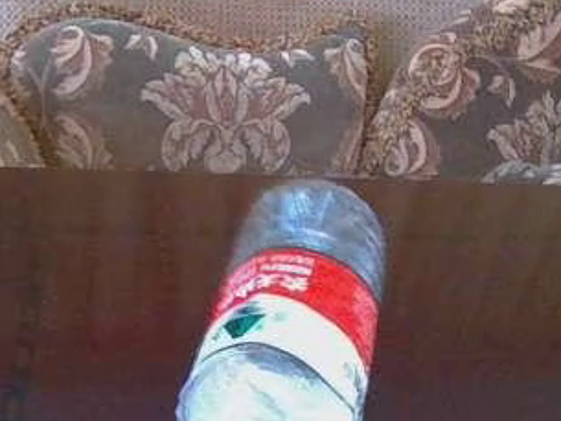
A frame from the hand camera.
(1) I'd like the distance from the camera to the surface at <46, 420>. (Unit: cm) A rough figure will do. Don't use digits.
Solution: Twenty-six centimetres
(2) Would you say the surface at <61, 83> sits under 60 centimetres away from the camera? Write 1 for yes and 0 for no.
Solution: 0
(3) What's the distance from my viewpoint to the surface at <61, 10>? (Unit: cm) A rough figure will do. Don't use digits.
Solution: One hundred thirty-one centimetres
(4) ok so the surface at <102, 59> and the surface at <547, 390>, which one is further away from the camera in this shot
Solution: The surface at <102, 59>
